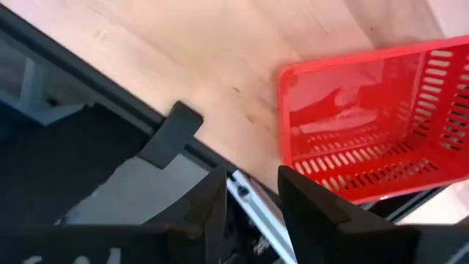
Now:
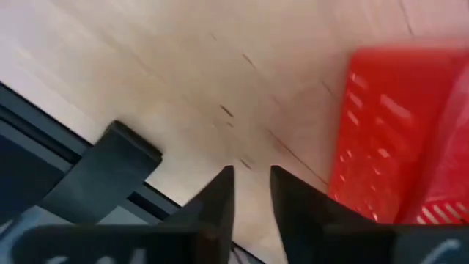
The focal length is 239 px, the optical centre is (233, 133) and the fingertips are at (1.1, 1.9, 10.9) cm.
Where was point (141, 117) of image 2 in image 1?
[191, 98]
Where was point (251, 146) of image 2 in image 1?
[252, 108]
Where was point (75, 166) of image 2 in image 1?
[157, 131]
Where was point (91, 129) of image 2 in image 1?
[165, 108]
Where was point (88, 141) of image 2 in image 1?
[163, 115]
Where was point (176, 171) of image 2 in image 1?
[211, 128]
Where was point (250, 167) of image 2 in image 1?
[253, 121]
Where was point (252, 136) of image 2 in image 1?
[252, 102]
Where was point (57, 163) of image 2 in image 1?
[147, 130]
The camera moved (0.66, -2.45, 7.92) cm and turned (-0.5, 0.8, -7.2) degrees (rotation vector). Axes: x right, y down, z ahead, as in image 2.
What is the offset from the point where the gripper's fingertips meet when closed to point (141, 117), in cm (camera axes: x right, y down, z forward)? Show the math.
In image 1: (191, 98)
Lens distortion: small
Corrected for the turn = (191, 98) rotated by (0.5, -0.8, 7.2) degrees = (192, 91)
Shift in x = 192 - 141 = 51 px
Pixels from centre = 192 - 233 = -41 px
Depth = (focal length * move right - pixels from centre * move ahead) / shift = (239 * 0.66 - (-41) * 7.92) / 51 = (157.74 - (-324.72)) / 51 = 482.46 / 51 = 9.5 cm
Right of the camera = (x - centre x) * depth / focal length = (141 - 233) * 9.5 / 239 = -3.7 cm
Down from the camera = (y - centre y) * depth / focal length = (117 - 133) * 9.5 / 239 = -0.6 cm
From the fingertips = (right, down, depth) - fingertips = (-3.7, -0.6, 9.5) - (1.1, 1.9, 10.9) = (-4.8, -2.5, -1.4) cm
Would the fingertips close on that exact spot? no
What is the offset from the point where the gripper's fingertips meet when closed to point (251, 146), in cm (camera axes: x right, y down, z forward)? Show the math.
In image 1: (252, 108)
Lens distortion: small
Corrected for the turn = (252, 108) rotated by (0.5, -0.8, 7.2) degrees = (252, 108)
Shift in y = 108 - 146 = -38 px
Pixels from centre = 108 - 133 = -25 px
Depth = (focal length * move down - pixels from centre * move ahead) / shift = (239 * (-2.45) - (-25) * 7.92) / (-38) = (-585.55 - (-198)) / (-38) = -387.55 / (-38) = 10.2 cm
Right of the camera = (x - centre x) * depth / focal length = (251 - 233) * 10.2 / 239 = 0.8 cm
Down from the camera = (y - centre y) * depth / focal length = (146 - 133) * 10.2 / 239 = 0.6 cm
From the fingertips = (right, down, depth) - fingertips = (0.8, 0.6, 10.2) - (1.1, 1.9, 10.9) = (-0.3, -1.3, -0.7) cm
Would the fingertips close on that exact spot? maybe
